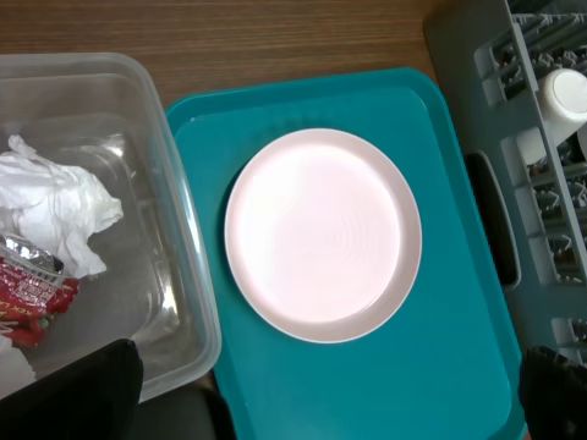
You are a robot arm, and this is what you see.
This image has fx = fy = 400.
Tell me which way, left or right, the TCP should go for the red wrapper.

left

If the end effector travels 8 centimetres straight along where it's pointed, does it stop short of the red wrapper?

yes

